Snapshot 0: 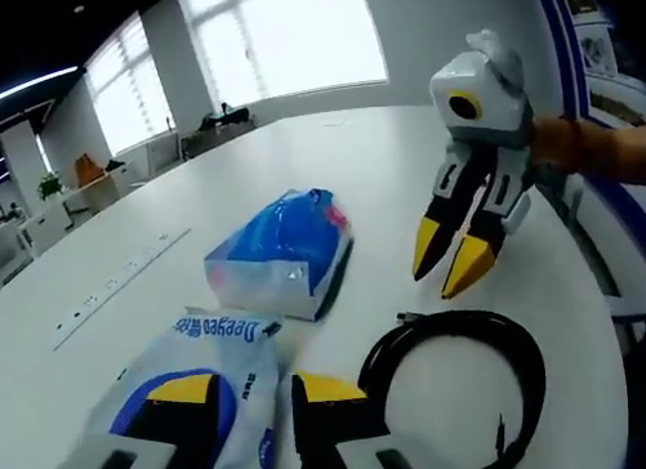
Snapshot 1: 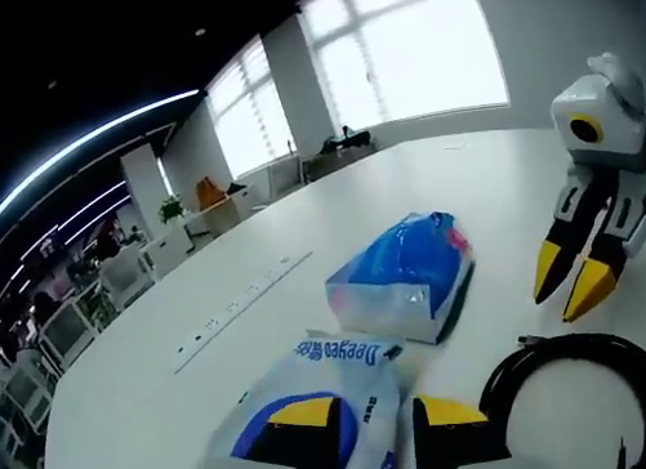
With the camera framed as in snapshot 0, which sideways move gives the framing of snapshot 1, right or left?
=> left
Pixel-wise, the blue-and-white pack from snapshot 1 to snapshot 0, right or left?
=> left
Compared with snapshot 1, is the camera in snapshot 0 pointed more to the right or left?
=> right
